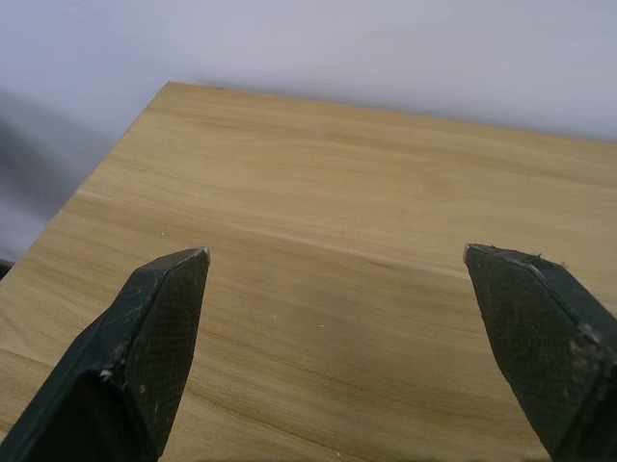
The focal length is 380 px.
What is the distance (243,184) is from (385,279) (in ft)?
0.300

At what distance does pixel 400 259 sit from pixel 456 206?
4.4cm

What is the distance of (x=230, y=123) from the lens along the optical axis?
0.242m

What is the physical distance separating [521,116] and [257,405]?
208 millimetres

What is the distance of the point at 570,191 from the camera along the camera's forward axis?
0.613 ft

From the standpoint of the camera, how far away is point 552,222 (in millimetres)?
174

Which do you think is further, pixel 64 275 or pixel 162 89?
pixel 162 89

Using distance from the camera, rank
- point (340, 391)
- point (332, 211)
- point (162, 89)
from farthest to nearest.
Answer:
point (162, 89)
point (332, 211)
point (340, 391)

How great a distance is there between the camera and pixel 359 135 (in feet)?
0.743

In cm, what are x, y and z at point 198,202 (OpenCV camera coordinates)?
(-5.5, -1.2, 19.7)

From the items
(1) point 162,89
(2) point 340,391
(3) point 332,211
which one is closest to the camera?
(2) point 340,391

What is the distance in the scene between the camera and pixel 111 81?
0.294 metres

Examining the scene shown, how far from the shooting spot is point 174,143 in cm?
23.2

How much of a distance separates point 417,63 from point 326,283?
0.137m

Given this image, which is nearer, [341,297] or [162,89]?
[341,297]

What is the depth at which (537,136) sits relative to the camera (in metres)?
0.219

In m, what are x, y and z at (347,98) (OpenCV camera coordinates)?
(0.027, -0.081, 0.243)

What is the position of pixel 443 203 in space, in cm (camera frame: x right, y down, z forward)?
(6.8, -1.1, 18.6)

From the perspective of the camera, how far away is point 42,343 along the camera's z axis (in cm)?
15.0

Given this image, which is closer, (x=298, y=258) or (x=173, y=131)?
(x=298, y=258)

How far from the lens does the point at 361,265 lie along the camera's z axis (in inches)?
6.49

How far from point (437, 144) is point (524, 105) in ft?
0.175

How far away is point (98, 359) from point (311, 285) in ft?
0.352
